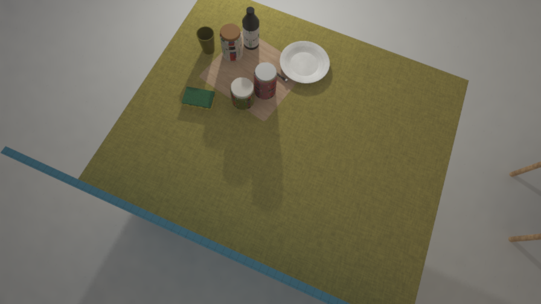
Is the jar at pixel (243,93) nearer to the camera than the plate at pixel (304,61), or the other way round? The jar.
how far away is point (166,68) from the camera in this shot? 1.25m.
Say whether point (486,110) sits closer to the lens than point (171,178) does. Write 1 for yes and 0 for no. 0
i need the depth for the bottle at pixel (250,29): 1.18m.
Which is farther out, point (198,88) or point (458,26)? Point (458,26).
